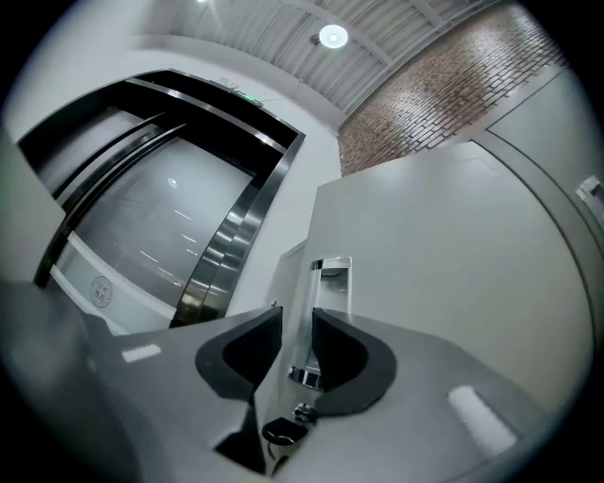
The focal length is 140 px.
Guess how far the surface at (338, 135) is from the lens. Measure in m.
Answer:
About 2.512 metres.
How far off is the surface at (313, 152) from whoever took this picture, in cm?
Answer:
That's 131.7 centimetres.
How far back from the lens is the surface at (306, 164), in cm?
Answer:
Looks like 107.9 centimetres.
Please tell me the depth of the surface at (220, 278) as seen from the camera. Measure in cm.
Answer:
Estimated at 40.9 centimetres.
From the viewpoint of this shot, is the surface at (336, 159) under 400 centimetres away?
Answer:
yes
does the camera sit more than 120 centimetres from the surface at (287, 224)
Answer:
no
